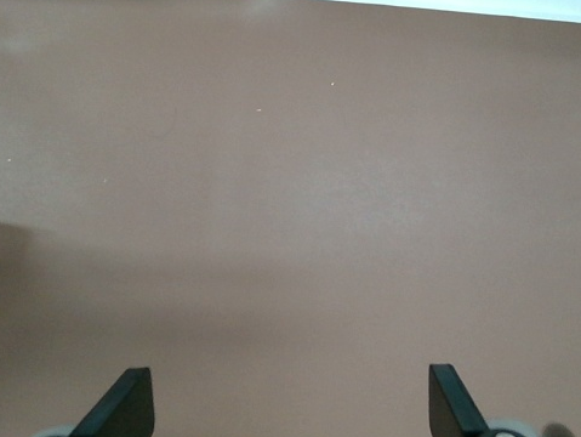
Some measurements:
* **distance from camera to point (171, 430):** 671 mm
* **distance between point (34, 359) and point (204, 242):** 285 mm
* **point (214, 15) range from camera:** 678 mm
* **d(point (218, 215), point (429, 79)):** 365 mm
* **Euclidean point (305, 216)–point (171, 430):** 350 mm
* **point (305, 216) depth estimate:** 673 mm
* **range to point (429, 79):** 670 mm
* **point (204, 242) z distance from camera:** 675 mm
